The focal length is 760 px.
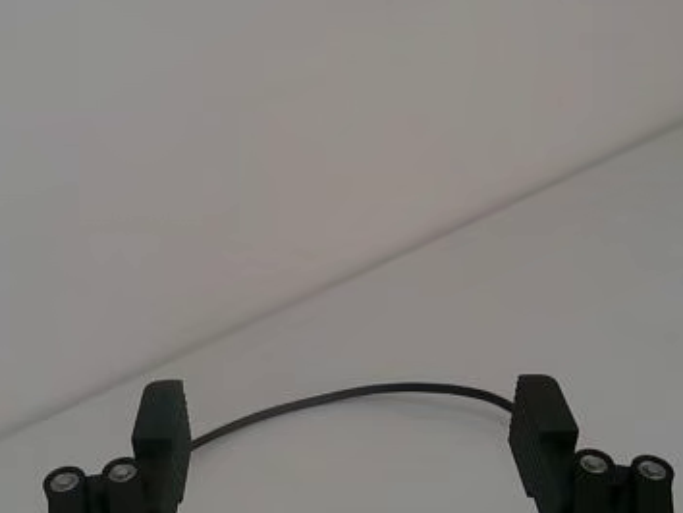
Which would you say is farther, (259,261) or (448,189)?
(448,189)

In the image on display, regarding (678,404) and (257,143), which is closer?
(678,404)

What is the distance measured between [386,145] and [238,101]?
118mm

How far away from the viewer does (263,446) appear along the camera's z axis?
0.414 meters

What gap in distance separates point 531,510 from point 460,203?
29.4cm

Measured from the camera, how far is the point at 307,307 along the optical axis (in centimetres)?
53.5

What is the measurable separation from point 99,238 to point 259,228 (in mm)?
105

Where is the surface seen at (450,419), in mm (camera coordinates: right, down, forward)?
(59, 89, 408)

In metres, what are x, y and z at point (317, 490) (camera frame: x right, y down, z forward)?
(-0.012, 0.118, 0.374)

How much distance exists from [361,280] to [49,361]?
0.225 m

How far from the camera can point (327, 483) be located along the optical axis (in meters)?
0.379

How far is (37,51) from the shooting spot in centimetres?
40.4

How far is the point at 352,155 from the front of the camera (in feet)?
1.729

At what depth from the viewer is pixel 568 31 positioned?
1.994 feet

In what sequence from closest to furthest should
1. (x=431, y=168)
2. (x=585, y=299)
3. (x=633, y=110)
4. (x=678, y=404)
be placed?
(x=678, y=404)
(x=585, y=299)
(x=431, y=168)
(x=633, y=110)

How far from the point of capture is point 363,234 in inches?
21.64

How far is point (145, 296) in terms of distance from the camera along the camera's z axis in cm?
47.1

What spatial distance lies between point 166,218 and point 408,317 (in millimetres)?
169

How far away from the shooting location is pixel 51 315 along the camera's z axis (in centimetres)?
44.1

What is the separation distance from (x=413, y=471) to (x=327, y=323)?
6.22 inches

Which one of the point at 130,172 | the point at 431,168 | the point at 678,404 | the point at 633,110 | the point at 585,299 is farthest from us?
the point at 633,110

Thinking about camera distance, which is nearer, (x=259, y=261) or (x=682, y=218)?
(x=259, y=261)

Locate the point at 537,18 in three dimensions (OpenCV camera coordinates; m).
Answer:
(0.145, -0.176, 0.587)
